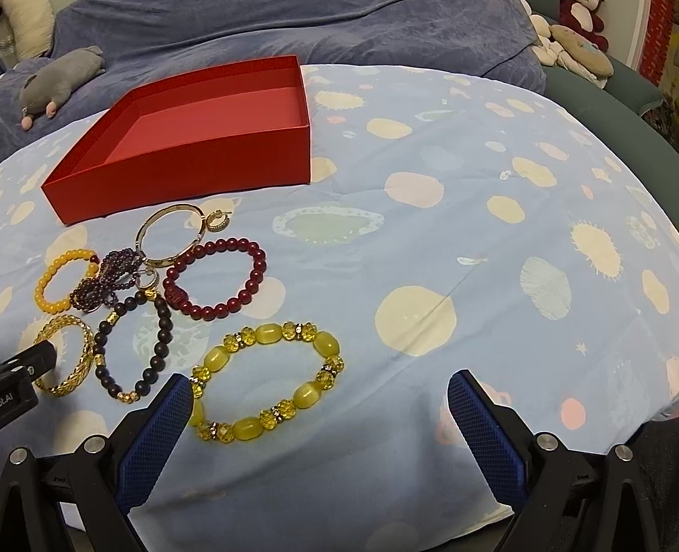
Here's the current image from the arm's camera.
[INFO] range the surface at 288,173 to the surface at 321,95: 206mm
[INFO] the surface at 445,58 depth (from camera): 818mm
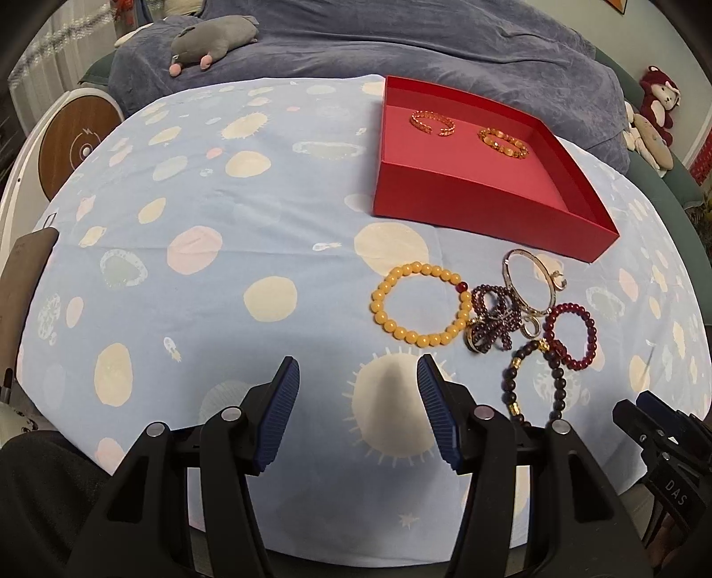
[INFO] range the surface at 390,102 to the surface at 407,240: 257mm
[INFO] the surface at 547,311 depth (from camera): 177mm
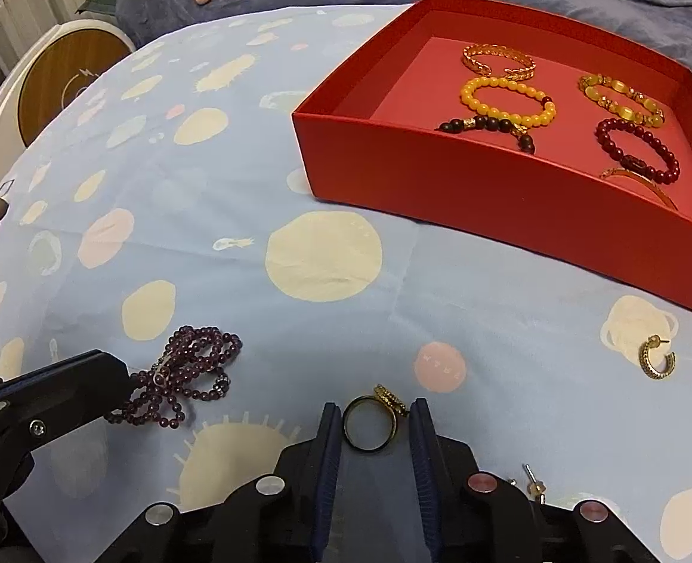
[INFO] range the surface at 252,214 to the surface at 162,447: 120mm
[INFO] the surface at 583,47 depth (from camera): 225mm
